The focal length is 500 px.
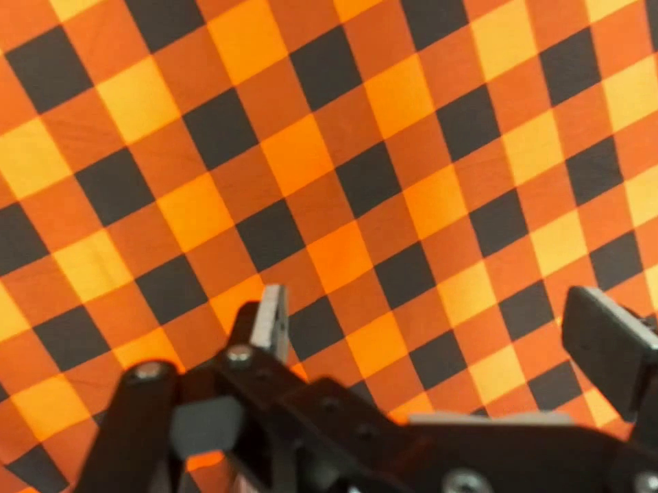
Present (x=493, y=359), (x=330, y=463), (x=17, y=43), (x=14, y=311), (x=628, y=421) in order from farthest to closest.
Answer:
(x=493, y=359), (x=14, y=311), (x=17, y=43), (x=628, y=421), (x=330, y=463)

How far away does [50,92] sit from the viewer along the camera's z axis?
307mm

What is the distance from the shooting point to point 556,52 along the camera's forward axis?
0.338 m

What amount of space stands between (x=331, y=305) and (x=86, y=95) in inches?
8.32

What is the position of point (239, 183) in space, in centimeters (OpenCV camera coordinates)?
(-6.0, -4.2, 33.6)

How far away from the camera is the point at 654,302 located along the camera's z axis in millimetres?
400

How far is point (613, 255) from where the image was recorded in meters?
0.385

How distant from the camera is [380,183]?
13.70 inches

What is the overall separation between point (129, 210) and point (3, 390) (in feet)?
0.529

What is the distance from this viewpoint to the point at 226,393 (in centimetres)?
11.0

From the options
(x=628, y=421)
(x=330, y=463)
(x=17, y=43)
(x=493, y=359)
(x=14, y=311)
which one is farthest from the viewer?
(x=493, y=359)

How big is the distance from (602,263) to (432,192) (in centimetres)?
15.0

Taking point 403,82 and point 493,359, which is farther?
point 493,359

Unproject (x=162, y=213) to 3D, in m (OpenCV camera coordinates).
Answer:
(-0.111, -0.022, 0.335)

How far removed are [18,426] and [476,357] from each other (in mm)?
344

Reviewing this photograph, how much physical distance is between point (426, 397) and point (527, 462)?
0.326 m

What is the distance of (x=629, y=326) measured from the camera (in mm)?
131

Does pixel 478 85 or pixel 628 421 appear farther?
pixel 478 85

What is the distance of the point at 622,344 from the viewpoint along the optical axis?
0.428 ft

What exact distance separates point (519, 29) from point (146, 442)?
339 mm

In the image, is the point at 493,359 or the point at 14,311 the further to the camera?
the point at 493,359

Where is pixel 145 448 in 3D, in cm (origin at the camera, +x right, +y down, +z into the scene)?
(-3.2, 3.5, 8.7)

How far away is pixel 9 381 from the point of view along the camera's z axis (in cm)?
35.4
